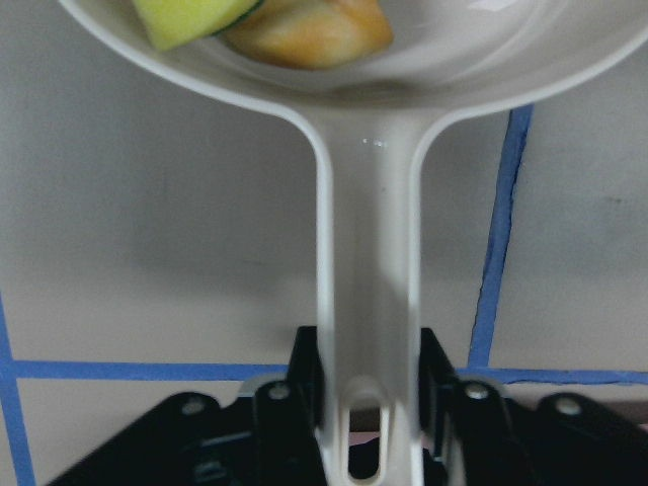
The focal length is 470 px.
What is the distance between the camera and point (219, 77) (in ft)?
0.49

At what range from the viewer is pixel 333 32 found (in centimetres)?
16.1

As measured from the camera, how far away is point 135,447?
9.1cm

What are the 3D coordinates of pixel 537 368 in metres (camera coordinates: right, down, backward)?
(0.106, 0.064, -0.237)

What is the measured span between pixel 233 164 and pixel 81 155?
65mm

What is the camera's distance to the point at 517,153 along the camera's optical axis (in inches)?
8.36

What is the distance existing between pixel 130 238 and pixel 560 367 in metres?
0.22

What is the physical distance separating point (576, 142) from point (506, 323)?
0.09 metres

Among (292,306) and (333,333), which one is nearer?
(333,333)

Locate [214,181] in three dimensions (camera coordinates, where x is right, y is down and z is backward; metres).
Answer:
(-0.051, -0.027, -0.208)

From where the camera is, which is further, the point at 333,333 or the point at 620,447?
the point at 333,333

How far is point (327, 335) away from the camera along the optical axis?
0.452 ft

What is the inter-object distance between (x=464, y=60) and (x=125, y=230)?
0.525 ft

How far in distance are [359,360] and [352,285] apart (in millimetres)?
24

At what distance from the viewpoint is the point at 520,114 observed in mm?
209

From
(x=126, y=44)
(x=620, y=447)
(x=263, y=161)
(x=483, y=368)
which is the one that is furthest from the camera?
(x=483, y=368)

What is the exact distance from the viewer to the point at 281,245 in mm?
216

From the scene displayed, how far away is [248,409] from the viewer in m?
0.11

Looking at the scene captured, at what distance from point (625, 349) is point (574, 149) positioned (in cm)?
10.7

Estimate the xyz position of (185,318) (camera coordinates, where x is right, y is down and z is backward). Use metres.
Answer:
(-0.067, 0.036, -0.221)

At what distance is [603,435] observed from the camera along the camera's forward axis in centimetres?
9.5

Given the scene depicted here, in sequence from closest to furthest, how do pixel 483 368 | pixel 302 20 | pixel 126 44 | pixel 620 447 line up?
pixel 620 447 < pixel 126 44 < pixel 302 20 < pixel 483 368

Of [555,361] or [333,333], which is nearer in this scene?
[333,333]
